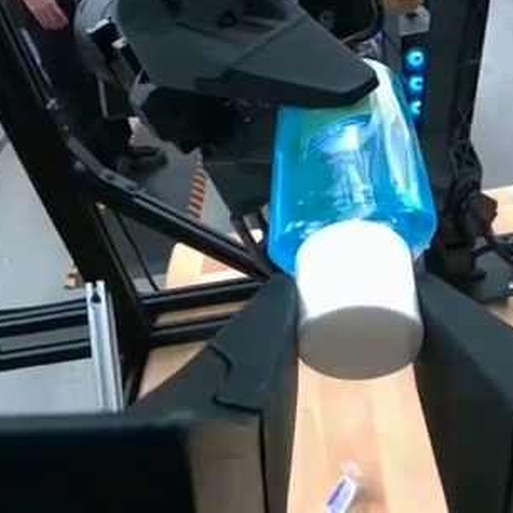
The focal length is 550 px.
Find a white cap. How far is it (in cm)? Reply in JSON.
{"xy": [361, 321], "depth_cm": 9.1}
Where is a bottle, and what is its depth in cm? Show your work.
Location: (352, 213)
Edges: (271, 213), (435, 225)
Size in pixels = √((435 − 271)² + (225 − 213)²) = 164 px
True size ≈ 3.6 cm
Depth = focal length × true size ÷ size in pixels = 550 × 3.6 ÷ 164 = 12.1 cm
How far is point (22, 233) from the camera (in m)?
2.48
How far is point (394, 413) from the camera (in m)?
0.49
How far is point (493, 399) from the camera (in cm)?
6.7
